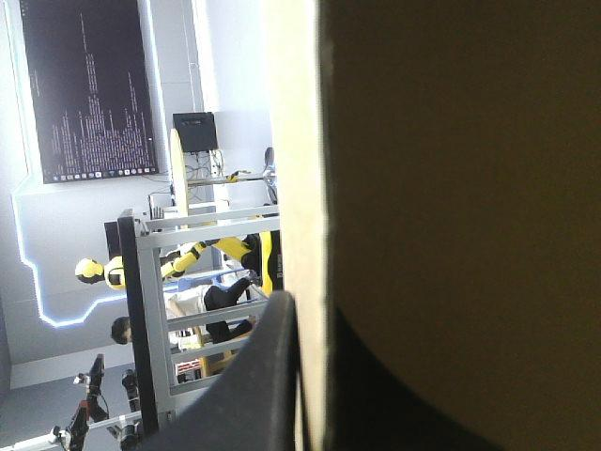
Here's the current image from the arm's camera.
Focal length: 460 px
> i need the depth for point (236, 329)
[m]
3.599 meters
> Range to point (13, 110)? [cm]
514.5 centimeters
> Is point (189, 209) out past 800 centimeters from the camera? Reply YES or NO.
NO
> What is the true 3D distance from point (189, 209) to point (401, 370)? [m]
3.267 meters
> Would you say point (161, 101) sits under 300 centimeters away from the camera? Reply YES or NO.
NO
